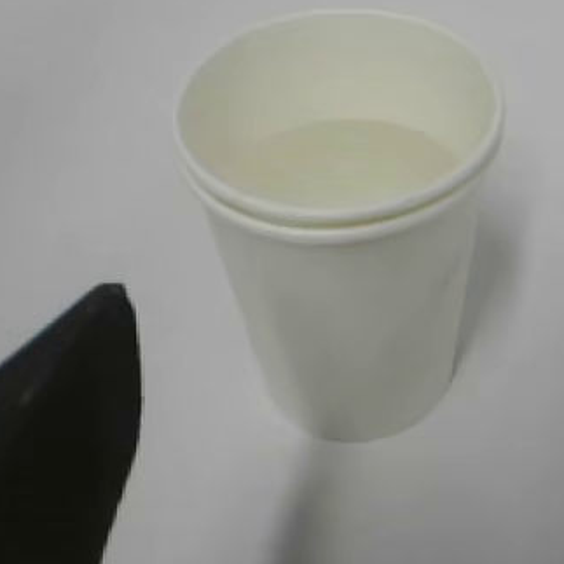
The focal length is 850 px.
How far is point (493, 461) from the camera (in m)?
0.215
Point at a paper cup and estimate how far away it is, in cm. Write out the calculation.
Location: (339, 133)
Endpoints: (281, 405), (361, 13)
Size in pixels = √((361 - 281)² + (405 - 13)²) = 400 px
Actual size ≈ 10.2 cm
Distance from the camera = focal length · actual size / size in pixels = 850 · 10.2 / 400 = 21.7 cm
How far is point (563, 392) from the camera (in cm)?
22.9
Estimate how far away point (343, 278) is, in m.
0.172
